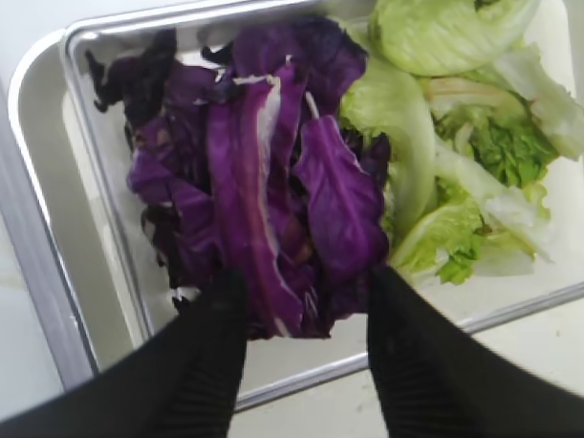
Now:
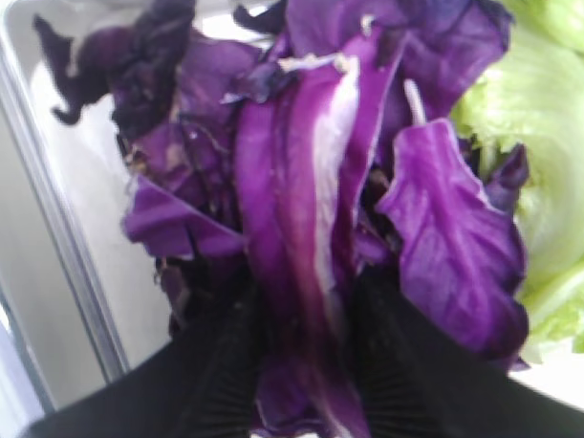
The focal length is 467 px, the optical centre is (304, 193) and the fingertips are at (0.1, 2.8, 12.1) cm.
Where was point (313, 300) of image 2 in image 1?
[257, 225]
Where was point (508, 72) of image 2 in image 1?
[373, 87]
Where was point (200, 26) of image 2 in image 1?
[180, 58]
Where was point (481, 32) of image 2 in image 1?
[347, 61]
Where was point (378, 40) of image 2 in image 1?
[294, 68]
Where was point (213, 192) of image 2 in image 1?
[186, 159]
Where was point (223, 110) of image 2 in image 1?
[193, 108]
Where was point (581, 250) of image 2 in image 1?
[425, 199]
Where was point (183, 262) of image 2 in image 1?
[164, 208]
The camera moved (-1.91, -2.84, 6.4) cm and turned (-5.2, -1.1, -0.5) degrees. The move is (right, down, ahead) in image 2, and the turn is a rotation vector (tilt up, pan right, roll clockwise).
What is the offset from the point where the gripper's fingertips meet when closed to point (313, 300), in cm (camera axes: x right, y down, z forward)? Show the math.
In image 1: (257, 225)
Lens distortion: small
Corrected for the turn = (257, 225) rotated by (5.2, 1.1, 0.5) degrees = (266, 182)
Parallax in y = 182 - 300 = -118 px
Pixels from centre = 182 - 193 = -11 px
Depth = (focal length * move down - pixels from centre * move ahead) / parallax = (467 * (-2.84) - (-11) * 6.4) / (-118) = (-1326.28 - (-70.4)) / (-118) = -1255.88 / (-118) = 10.6 cm
Right of the camera = (x - centre x) * depth / focal length = (313 - 304) * 10.6 / 467 = 0.2 cm
Down from the camera = (y - centre y) * depth / focal length = (300 - 193) * 10.6 / 467 = 2.4 cm
From the fingertips = (right, down, depth) - fingertips = (0.2, 2.4, 10.6) - (0.1, 2.8, 12.1) = (0.1, -0.4, -1.5) cm
Between the fingers? yes
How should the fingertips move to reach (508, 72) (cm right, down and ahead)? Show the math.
In image 1: (373, 87)
Lens distortion: small
Corrected for the turn = (373, 87) rotated by (5.2, 1.1, 0.5) degrees = (385, 42)
Parallax in x = 385 - 508 = -123 px
Pixels from centre = 385 - 304 = 81 px
Depth = (focal length * move right - pixels from centre * move ahead) / parallax = (467 * (-1.91) - 81 * 6.4) / (-123) = (-891.97 - 518.4) / (-123) = -1410.37 / (-123) = 11.5 cm
Right of the camera = (x - centre x) * depth / focal length = (508 - 304) * 11.5 / 467 = 5.0 cm
Down from the camera = (y - centre y) * depth / focal length = (72 - 193) * 11.5 / 467 = -3.0 cm
From the fingertips = (right, down, depth) - fingertips = (5.0, -3.0, 11.5) - (0.1, 2.8, 12.1) = (4.9, -5.8, -0.6) cm
Between the fingers? no
